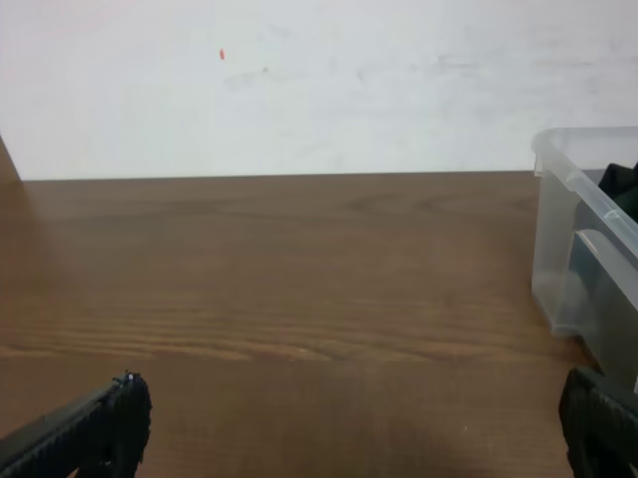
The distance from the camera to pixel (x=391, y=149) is 0.58 metres.
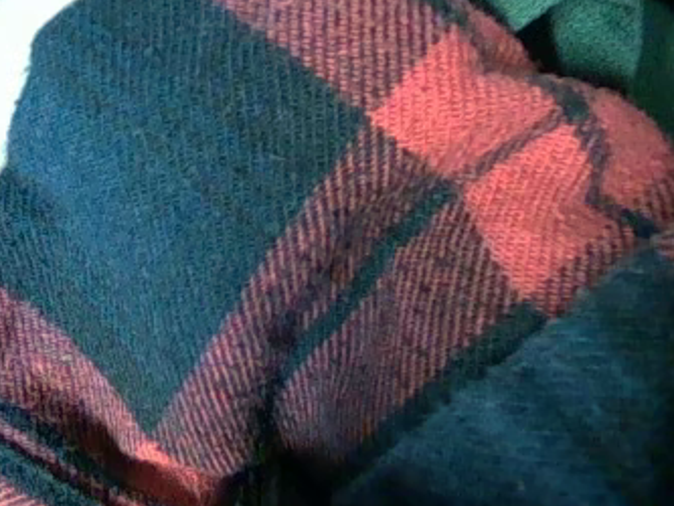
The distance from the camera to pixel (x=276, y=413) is 0.09 metres.
